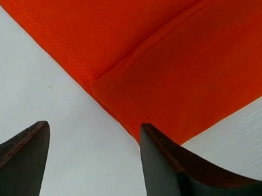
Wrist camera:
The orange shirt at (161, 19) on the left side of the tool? no
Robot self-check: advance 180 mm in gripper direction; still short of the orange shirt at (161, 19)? no
